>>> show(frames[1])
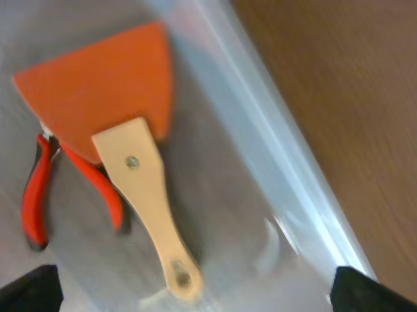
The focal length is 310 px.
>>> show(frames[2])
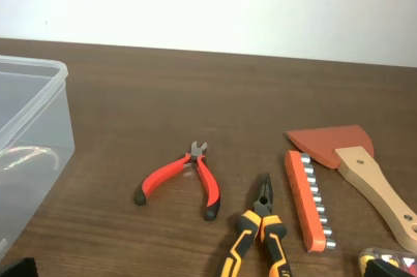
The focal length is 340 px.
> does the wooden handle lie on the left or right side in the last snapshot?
right
